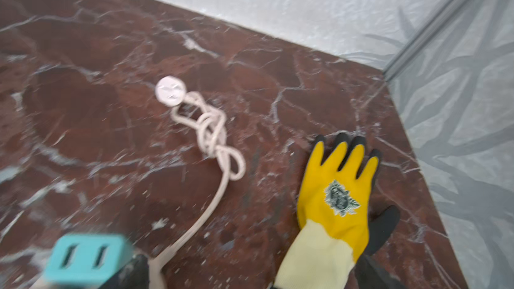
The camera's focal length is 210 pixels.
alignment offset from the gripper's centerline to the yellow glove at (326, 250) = right by 79 mm and down by 101 mm
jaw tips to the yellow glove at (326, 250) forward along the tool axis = 88 mm
